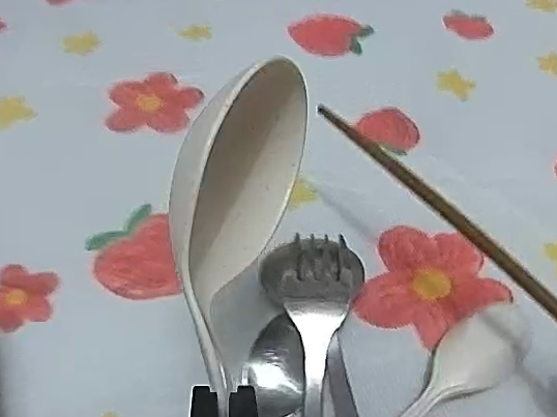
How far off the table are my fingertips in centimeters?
Approximately 9.9 cm

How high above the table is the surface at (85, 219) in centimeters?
Approximately 0.0 cm

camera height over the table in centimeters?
Approximately 22.2 cm

